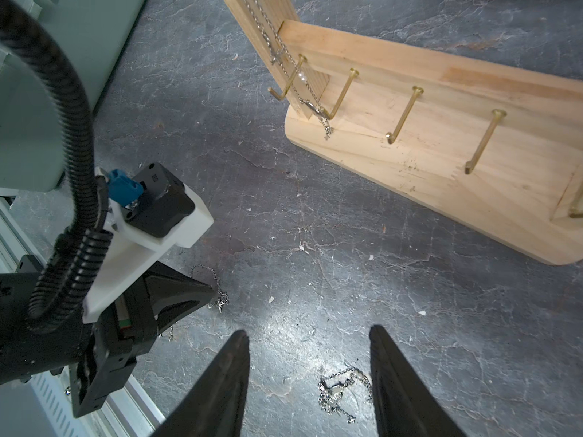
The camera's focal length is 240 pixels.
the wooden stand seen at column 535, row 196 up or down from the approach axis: up
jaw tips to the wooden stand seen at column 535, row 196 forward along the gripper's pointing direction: 9.6 centimeters
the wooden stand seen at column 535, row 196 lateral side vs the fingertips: right
